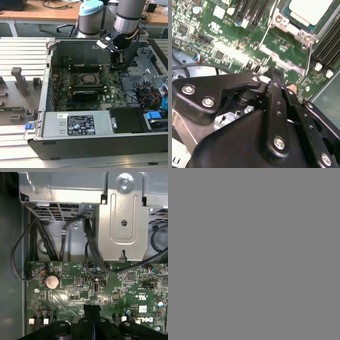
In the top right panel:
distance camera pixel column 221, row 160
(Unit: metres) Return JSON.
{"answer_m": 0.052}
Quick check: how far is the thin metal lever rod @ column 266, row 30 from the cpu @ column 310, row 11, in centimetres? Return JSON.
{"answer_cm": 6.0}
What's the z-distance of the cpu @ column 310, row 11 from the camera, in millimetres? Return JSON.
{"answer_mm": 168}
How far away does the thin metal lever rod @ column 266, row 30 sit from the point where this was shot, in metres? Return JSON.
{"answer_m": 0.189}
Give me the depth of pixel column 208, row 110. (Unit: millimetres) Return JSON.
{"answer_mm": 67}
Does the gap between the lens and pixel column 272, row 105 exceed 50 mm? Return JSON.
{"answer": true}
